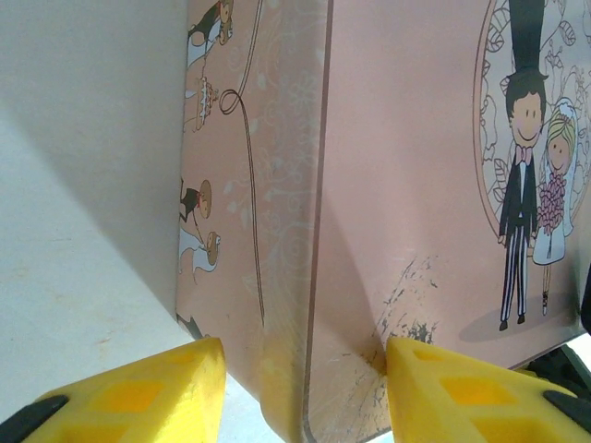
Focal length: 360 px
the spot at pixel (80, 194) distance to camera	123 mm
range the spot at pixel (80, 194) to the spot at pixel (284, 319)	88 mm
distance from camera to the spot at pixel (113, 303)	132 mm
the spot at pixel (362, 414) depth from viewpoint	91 mm
